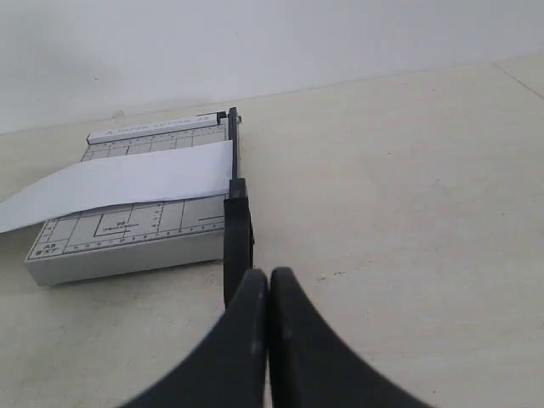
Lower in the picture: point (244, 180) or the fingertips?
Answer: In the picture, the fingertips appear lower than point (244, 180).
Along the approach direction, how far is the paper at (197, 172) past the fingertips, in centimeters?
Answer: 31.8 centimeters in the pointing direction.
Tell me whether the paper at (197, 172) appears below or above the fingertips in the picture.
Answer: The paper at (197, 172) appears above the fingertips in the picture.
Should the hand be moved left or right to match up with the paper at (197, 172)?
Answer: Left, as far as I can tell.
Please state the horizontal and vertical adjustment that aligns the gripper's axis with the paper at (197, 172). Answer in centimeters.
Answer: You'd move 7.3 centimeters to the left and 6.7 centimeters down.
